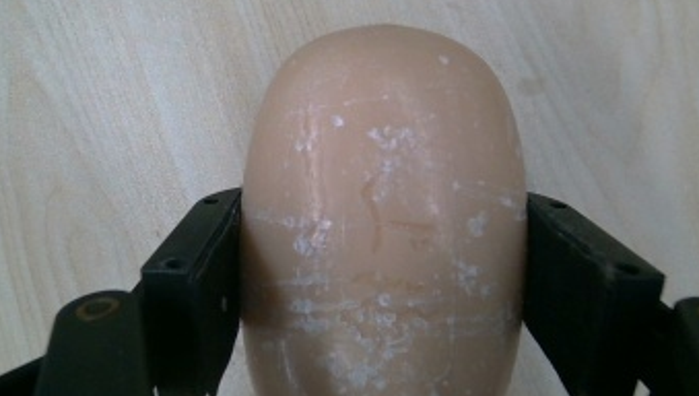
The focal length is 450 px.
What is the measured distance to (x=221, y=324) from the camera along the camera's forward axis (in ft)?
0.247

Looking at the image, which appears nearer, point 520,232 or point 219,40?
point 520,232

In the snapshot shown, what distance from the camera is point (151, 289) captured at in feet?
0.213

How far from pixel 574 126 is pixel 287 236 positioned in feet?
0.337

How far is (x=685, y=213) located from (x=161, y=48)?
0.165 metres

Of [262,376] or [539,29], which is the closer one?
[262,376]

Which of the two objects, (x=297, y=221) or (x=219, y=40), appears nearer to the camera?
(x=297, y=221)

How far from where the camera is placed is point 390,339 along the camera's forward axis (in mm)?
72

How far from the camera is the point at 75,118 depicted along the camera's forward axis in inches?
5.21

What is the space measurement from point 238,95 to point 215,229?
0.069m

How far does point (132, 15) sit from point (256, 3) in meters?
0.038

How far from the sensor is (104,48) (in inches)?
5.23

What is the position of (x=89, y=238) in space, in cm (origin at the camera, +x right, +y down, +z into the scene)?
(-7.9, 1.2, 13.2)

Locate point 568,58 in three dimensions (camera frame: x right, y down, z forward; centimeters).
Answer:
(6.6, -4.2, 13.6)

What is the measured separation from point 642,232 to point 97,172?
0.164m

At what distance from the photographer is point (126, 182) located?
133 mm

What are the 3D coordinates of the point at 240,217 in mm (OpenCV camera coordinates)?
(-21, 4, 85)

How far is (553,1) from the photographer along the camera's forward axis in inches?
5.35

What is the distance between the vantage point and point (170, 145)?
5.24 inches

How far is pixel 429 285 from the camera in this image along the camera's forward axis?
0.073 meters
